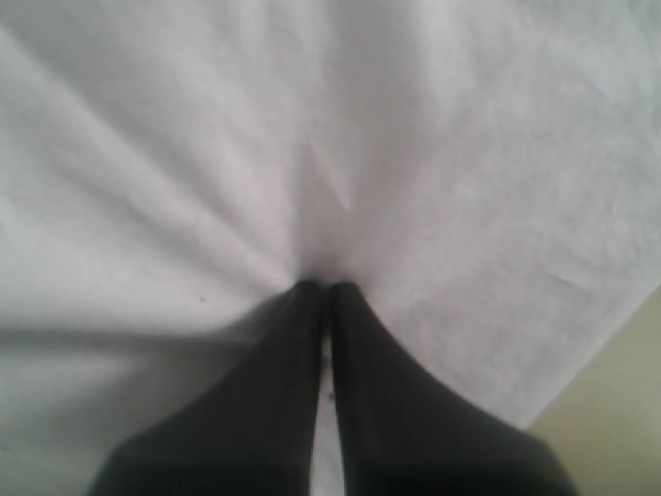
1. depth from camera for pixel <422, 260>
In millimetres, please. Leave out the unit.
141
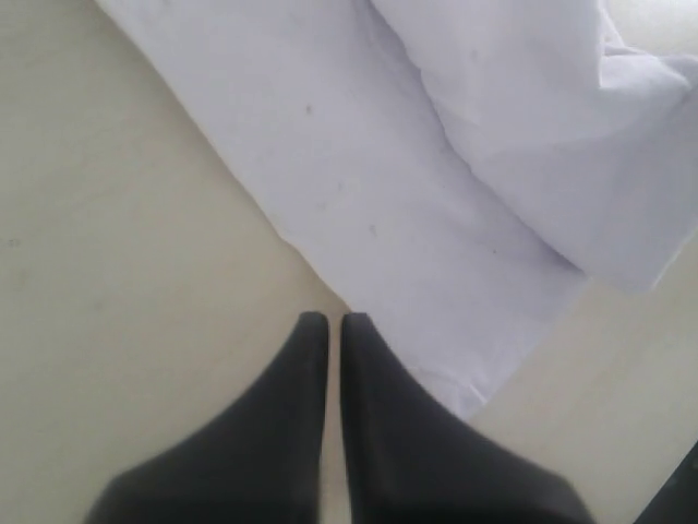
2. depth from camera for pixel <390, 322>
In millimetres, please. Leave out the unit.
261
